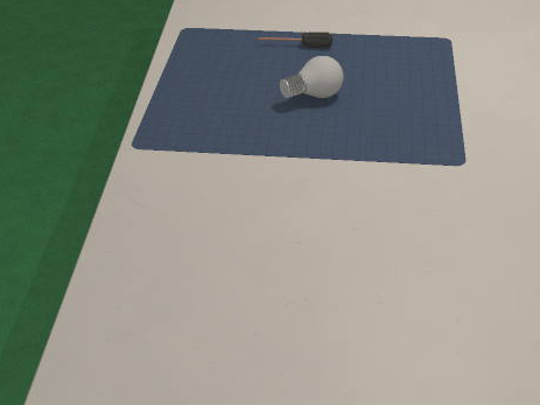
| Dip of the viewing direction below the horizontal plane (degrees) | 38 |
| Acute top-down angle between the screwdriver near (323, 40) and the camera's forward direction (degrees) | 85 |
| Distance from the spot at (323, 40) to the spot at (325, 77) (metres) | 0.157 |
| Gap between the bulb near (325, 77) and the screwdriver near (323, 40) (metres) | 0.102 |
